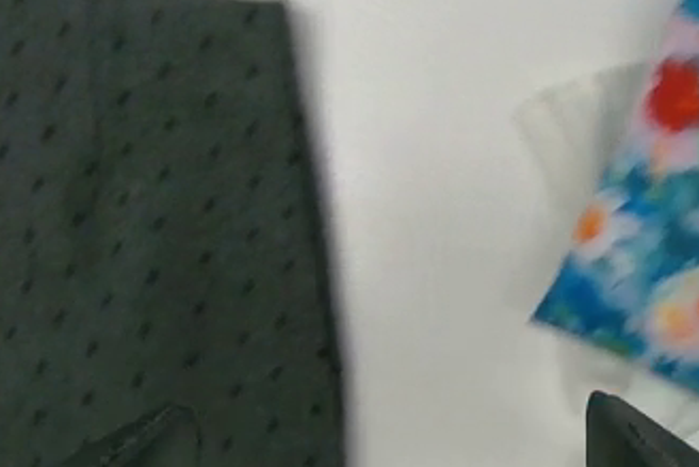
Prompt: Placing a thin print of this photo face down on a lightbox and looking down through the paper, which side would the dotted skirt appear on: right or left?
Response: Right.

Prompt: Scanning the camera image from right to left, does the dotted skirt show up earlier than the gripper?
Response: No.

